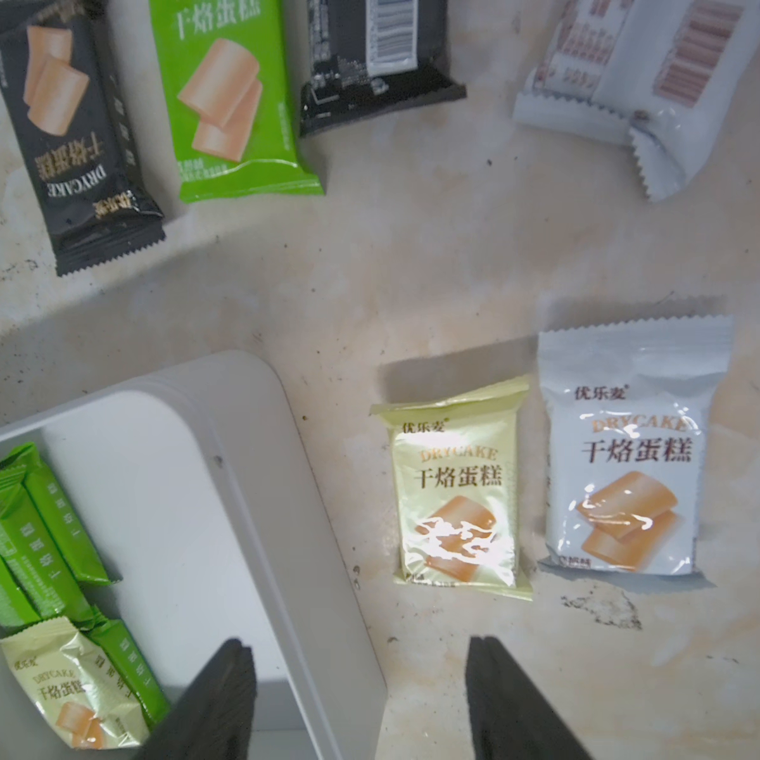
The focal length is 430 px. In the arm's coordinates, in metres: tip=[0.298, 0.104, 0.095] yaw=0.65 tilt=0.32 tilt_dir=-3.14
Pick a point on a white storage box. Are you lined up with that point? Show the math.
White storage box: pixel (175, 455)
Where the gripper would land: (412, 489)
Offset right in the picture ≈ -0.110 m
Offset up in the picture ≈ -0.003 m
Picture right, in the arm's axes = (cos(yaw), sin(yaw)) = (cos(0.65), sin(0.65)) = (0.796, 0.605)
Picture up, in the arm's axes = (-sin(yaw), cos(yaw)) = (-0.605, 0.796)
Move = offset right · picture right + offset up · picture up = -0.110 · (0.796, 0.605) + (-0.003) · (-0.605, 0.796) = (-0.086, -0.069) m
Goal = tip + move = (0.298, 0.104) + (-0.086, -0.069) = (0.212, 0.035) m
Length of the move = √((-0.086)² + (-0.069)²) = 0.110 m
Lined up (within 0.02 m)? 0.110 ≥ 0.02, so no
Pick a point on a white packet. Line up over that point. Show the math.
White packet: pixel (631, 378)
Where the gripper would land: (412, 489)
Offset right in the picture ≈ 0.067 m
Offset up in the picture ≈ 0.044 m
Picture right, in the arm's axes = (cos(yaw), sin(yaw)) = (cos(0.65), sin(0.65)) = (0.796, 0.605)
Picture up, in the arm's axes = (-sin(yaw), cos(yaw)) = (-0.605, 0.796)
Move = offset right · picture right + offset up · picture up = 0.067 · (0.796, 0.605) + 0.044 · (-0.605, 0.796) = (0.027, 0.076) m
Goal = tip + move = (0.298, 0.104) + (0.027, 0.076) = (0.325, 0.180) m
Length of the move = √(0.027² + 0.076²) = 0.081 m
Lined up to begin with (within 0.02 m)? 0.081 ≥ 0.02, so no
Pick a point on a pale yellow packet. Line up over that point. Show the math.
Pale yellow packet: pixel (61, 666)
Where the gripper would land: (412, 489)
Offset right in the picture ≈ -0.162 m
Offset up in the picture ≈ -0.097 m
Picture right, in the arm's axes = (cos(yaw), sin(yaw)) = (cos(0.65), sin(0.65)) = (0.796, 0.605)
Picture up, in the arm's axes = (-sin(yaw), cos(yaw)) = (-0.605, 0.796)
Move = offset right · picture right + offset up · picture up = -0.162 · (0.796, 0.605) + (-0.097) · (-0.605, 0.796) = (-0.070, -0.175) m
Goal = tip + move = (0.298, 0.104) + (-0.070, -0.175) = (0.228, -0.071) m
Length of the move = √((-0.070)² + (-0.175)²) = 0.188 m
Lined up to begin with (within 0.02 m)? 0.188 ≥ 0.02, so no
